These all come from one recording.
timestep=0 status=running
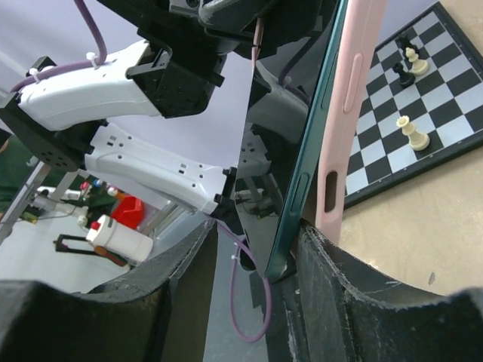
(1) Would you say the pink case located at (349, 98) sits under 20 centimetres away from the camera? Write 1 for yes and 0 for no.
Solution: 1
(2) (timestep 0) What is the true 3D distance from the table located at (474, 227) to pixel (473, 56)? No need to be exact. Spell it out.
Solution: Twenty-four centimetres.
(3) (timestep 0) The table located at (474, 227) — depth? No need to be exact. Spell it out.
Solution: Thirty-four centimetres.
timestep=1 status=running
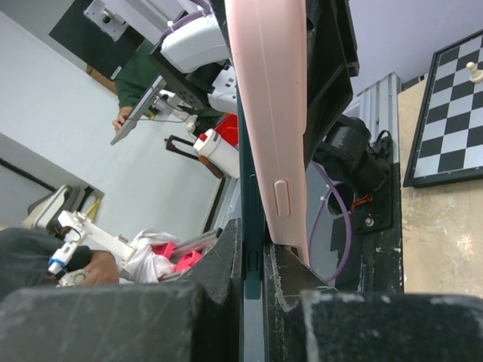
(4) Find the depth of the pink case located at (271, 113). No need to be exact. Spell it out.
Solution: Seven centimetres.
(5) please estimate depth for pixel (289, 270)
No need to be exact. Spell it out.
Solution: Eight centimetres.
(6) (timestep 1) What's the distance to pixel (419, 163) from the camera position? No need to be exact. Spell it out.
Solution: Forty-nine centimetres.
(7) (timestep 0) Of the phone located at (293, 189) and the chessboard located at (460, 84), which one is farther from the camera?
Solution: The chessboard.
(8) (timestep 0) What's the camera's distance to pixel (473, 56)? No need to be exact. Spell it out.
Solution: Forty-three centimetres.
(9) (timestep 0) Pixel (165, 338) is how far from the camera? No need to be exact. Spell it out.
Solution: Seven centimetres.
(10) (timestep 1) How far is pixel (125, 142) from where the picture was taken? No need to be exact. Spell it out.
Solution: Two hundred ninety-eight centimetres.
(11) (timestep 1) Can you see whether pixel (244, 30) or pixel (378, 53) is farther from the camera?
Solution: Pixel (378, 53).
